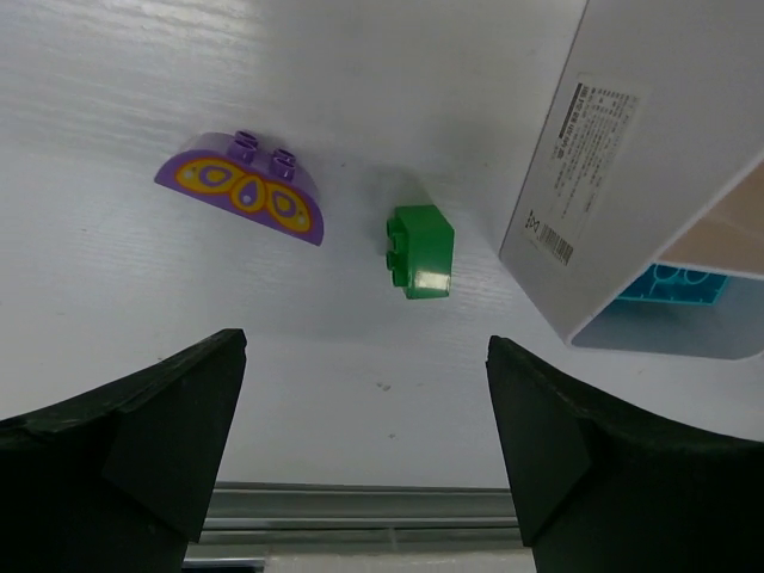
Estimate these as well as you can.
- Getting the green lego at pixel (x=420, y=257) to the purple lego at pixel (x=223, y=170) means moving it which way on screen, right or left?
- Left
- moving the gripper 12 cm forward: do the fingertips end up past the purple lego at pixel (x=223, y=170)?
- Yes
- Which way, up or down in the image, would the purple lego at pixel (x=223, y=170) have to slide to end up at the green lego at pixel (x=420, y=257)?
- Down
